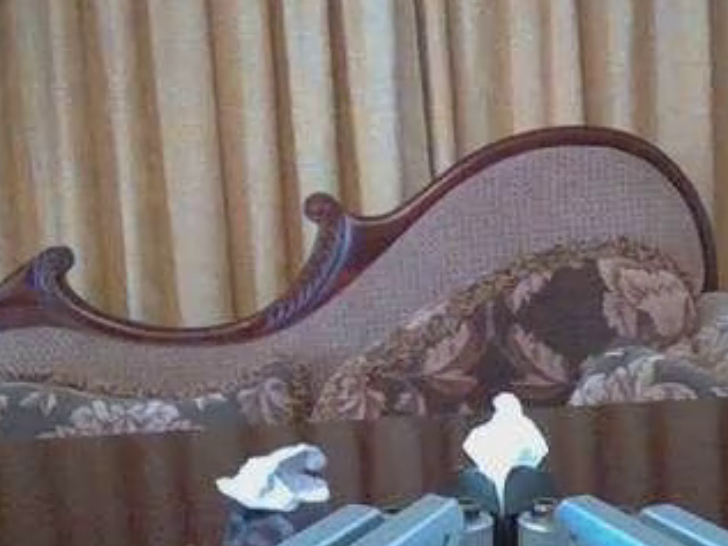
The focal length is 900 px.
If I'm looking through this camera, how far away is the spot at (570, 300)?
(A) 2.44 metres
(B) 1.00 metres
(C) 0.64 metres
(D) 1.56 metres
(D) 1.56 metres
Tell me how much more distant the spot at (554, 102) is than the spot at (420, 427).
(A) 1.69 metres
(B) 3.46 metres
(A) 1.69 metres
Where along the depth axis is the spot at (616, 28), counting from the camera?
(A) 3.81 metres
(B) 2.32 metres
(B) 2.32 metres
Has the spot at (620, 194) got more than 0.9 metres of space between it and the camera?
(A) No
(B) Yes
(B) Yes
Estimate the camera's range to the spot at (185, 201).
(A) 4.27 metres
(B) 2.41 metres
(B) 2.41 metres
